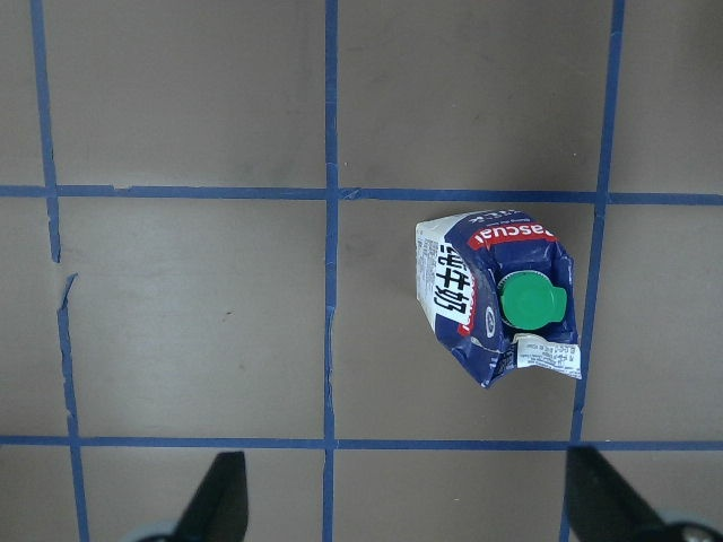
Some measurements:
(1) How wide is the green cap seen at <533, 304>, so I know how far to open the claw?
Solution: ~3.5 cm.
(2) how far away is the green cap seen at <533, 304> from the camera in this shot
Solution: ~28.4 cm.
